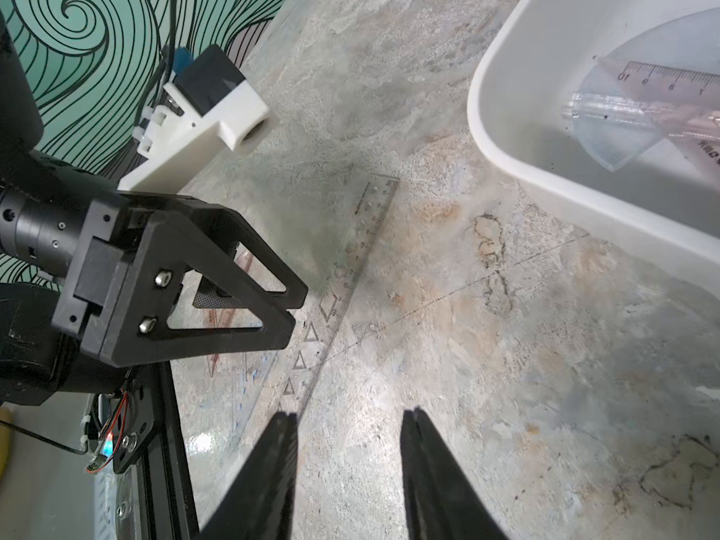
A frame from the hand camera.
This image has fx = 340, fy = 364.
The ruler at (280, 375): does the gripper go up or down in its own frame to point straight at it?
down
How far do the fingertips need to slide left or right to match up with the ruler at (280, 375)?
4.7 cm to the left
